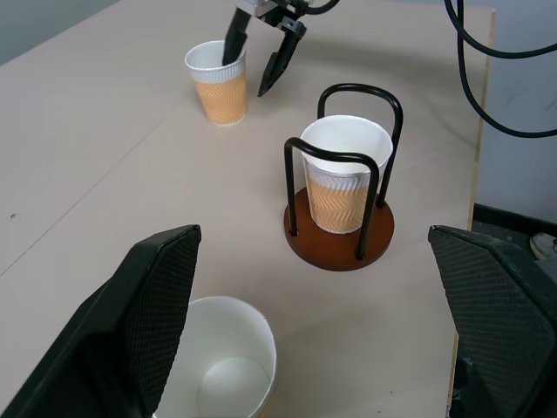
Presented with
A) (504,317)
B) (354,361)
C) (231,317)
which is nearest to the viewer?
(504,317)

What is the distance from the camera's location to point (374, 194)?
9.78 inches

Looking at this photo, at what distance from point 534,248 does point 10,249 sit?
4.246 feet

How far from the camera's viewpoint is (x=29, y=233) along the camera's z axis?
0.37 meters

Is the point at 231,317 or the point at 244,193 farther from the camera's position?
the point at 244,193

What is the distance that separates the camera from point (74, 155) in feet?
1.45

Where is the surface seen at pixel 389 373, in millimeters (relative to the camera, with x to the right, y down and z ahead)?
(80, 120, 248)

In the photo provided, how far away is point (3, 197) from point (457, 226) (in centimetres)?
50.5

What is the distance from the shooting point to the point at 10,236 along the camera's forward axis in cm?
36.7

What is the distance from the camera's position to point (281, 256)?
31.9 centimetres

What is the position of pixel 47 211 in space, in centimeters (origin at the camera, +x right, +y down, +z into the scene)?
(-26.1, 0.3, 38.4)

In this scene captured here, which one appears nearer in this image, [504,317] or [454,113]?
[504,317]

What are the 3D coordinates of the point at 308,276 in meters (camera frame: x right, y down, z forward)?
(0.026, 0.059, 0.303)

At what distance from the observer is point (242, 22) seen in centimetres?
36.8

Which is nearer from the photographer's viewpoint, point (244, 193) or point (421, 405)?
point (421, 405)

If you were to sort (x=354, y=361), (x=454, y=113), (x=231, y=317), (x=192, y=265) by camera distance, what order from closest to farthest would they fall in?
(x=192, y=265)
(x=231, y=317)
(x=354, y=361)
(x=454, y=113)

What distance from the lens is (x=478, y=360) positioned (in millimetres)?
78

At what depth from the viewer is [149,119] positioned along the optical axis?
47.3 centimetres

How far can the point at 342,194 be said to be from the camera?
0.893 feet

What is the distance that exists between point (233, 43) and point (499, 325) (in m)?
0.38

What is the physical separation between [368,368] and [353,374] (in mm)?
12

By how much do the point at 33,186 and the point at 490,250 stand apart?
48.4cm

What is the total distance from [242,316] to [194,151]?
27.3 centimetres
